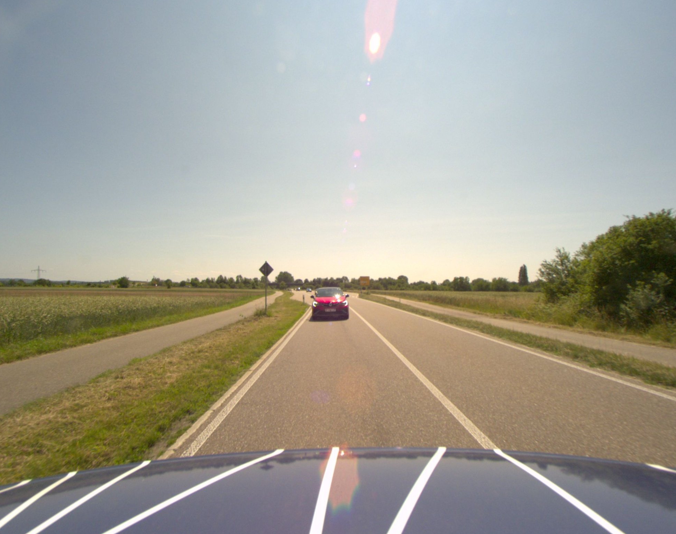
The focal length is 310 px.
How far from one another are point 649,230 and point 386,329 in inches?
504

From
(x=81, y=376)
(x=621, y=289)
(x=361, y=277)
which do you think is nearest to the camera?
(x=81, y=376)

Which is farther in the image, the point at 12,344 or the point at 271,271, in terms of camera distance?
the point at 271,271

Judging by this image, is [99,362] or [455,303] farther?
[455,303]

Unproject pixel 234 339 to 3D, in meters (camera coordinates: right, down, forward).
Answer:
(-3.45, 2.41, 10.29)

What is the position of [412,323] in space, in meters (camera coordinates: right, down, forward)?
(3.23, 2.48, 13.52)

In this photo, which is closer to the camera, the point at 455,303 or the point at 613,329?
the point at 613,329

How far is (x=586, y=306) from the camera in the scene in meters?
16.2

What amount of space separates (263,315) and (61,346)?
331 inches

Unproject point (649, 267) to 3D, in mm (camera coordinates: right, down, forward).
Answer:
(13463, 45, 13772)

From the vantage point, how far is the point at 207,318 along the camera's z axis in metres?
18.4

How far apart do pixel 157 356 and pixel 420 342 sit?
7.04 metres

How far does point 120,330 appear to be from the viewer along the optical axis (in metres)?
11.7

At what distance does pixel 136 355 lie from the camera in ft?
27.7

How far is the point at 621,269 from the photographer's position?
14441 mm

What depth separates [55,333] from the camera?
10156 millimetres

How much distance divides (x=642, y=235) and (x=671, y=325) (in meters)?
4.55

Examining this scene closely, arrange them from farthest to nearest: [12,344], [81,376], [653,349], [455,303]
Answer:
[455,303], [653,349], [12,344], [81,376]

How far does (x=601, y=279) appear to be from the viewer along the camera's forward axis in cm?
1516

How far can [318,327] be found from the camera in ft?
43.5

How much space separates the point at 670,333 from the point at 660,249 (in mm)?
4272

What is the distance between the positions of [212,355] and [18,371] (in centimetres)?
406

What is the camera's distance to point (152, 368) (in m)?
6.60
